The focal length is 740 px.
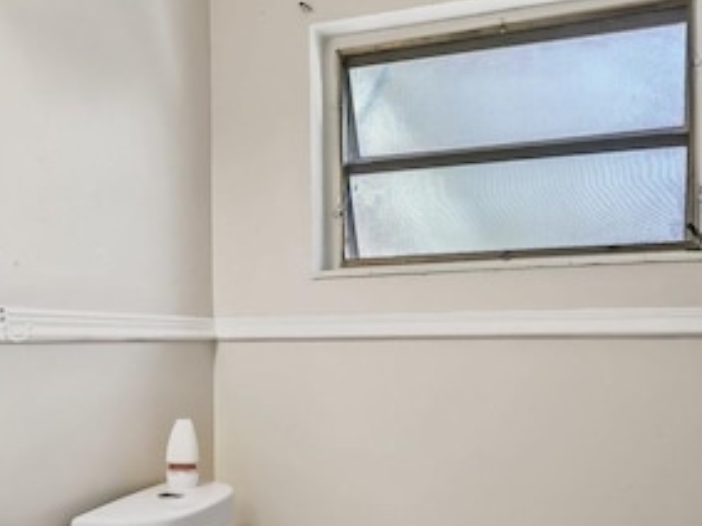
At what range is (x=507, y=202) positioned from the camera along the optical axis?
1909 mm

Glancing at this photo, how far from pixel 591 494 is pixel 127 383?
3.50ft

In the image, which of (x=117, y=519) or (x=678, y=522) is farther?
(x=678, y=522)

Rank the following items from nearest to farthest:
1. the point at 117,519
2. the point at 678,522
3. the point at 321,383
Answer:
the point at 117,519
the point at 678,522
the point at 321,383

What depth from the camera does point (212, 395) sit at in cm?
194

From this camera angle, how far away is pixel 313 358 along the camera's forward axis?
1.88 m

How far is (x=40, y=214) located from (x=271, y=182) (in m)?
0.70

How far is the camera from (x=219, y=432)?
194cm

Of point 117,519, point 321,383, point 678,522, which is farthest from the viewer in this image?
point 321,383

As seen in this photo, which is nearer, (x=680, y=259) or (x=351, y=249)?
(x=680, y=259)

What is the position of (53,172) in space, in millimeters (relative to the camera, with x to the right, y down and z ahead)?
(-581, -168, 1468)

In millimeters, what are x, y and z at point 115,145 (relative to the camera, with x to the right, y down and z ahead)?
(-517, -248, 1661)

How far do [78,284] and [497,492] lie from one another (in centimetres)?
104

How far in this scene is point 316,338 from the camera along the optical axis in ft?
6.16

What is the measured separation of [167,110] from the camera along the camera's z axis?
1868mm

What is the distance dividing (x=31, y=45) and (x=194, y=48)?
2.04 ft

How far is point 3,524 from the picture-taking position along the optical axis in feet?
4.07

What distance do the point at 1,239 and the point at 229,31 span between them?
1.00 metres

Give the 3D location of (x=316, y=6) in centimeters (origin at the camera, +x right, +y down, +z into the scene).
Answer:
(-9, -65, 202)

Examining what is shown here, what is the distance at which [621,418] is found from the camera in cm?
163

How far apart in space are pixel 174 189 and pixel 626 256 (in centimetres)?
108

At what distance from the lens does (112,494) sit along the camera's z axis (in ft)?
4.98

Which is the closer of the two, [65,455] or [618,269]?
[65,455]
